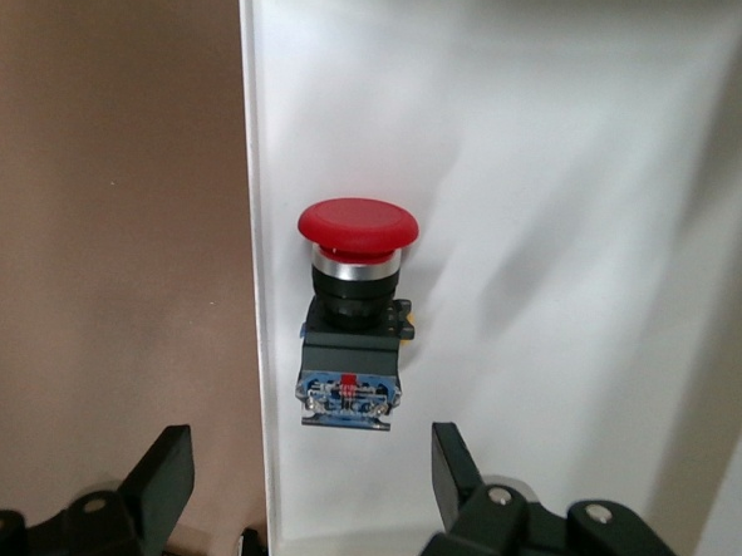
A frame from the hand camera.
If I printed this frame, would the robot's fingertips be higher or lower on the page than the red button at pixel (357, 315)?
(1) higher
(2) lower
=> 2
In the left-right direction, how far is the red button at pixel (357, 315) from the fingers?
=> 0.016 metres to the right
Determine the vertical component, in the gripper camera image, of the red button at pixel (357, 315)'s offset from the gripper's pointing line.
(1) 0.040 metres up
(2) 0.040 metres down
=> 1
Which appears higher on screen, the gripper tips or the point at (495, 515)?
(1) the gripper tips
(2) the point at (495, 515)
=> 1
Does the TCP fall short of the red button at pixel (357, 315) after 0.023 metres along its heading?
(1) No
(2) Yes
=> 1
